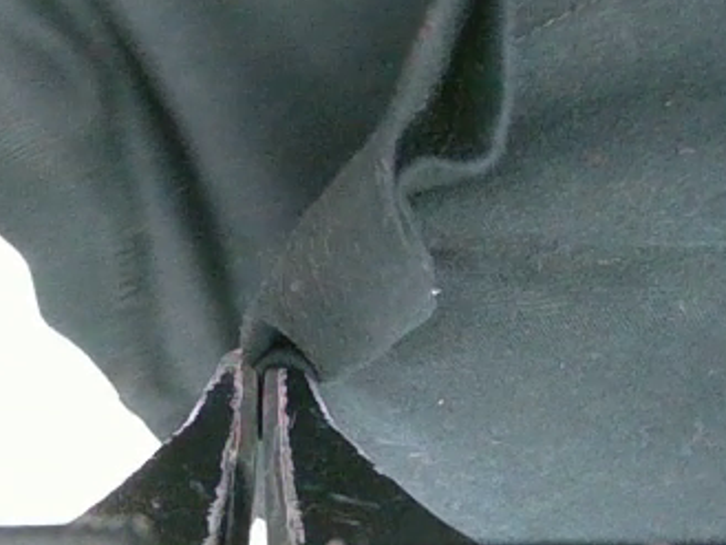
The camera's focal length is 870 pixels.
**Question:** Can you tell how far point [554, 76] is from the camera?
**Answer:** 16 centimeters

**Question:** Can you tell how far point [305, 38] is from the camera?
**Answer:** 17 centimeters

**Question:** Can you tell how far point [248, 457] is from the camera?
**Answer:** 10 centimeters

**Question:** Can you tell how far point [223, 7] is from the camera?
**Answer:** 17 centimeters

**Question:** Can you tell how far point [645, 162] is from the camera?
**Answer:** 16 centimeters

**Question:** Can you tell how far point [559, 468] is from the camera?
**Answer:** 19 centimeters

